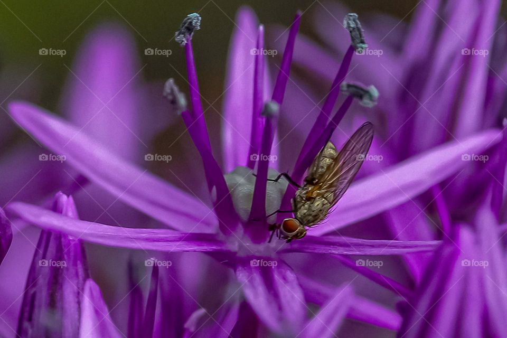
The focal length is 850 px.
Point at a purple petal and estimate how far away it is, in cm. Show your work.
Location: (118, 232)
Edge pixels: (7, 208), (227, 250)
Span in pixels = √((227 − 7)² + (250 − 208)²) = 224 px
Actual span ≈ 1.0 cm
Depth = focal length × actual span ÷ span in pixels = 850 × 1.0 ÷ 224 = 3.8 cm
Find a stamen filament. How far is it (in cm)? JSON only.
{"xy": [257, 101], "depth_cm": 4.1}
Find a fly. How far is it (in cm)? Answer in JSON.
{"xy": [325, 183], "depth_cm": 3.9}
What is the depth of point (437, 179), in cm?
4.1
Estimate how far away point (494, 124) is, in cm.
4.2
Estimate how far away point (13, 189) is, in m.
0.041
